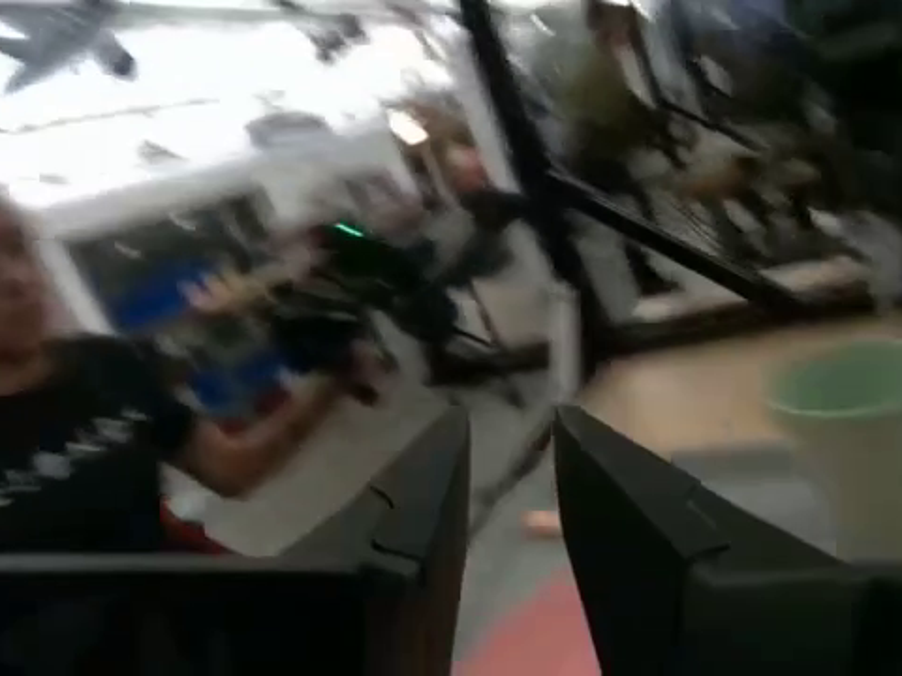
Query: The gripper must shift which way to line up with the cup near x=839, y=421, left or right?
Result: Right, judging by the image.
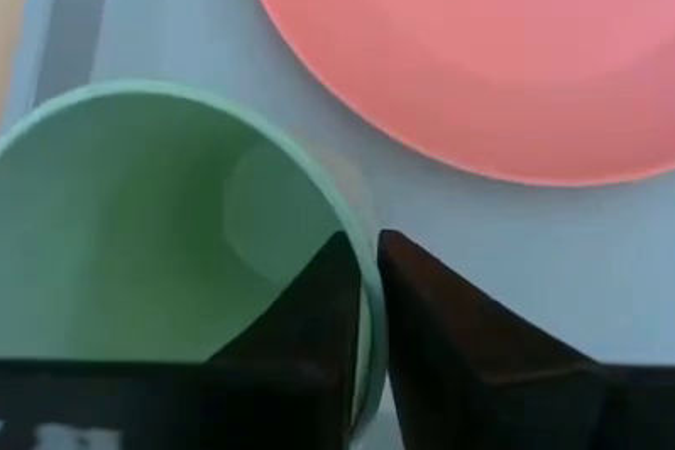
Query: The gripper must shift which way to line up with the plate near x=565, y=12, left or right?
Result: Right, judging by the image.
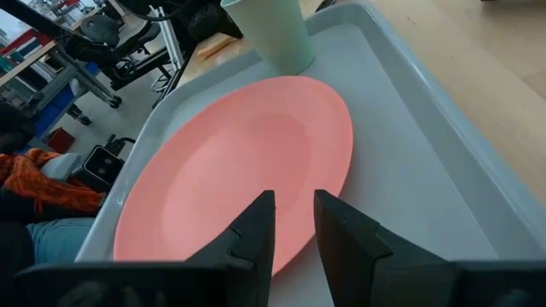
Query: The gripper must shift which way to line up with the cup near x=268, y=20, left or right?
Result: Left, judging by the image.
